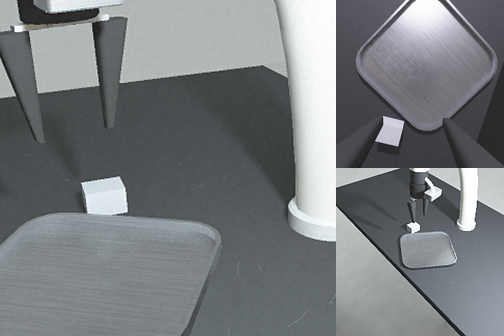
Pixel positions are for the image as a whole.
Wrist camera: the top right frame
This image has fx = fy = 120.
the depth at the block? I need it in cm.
23.1 cm
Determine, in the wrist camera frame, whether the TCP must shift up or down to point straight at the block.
Down
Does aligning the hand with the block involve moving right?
No
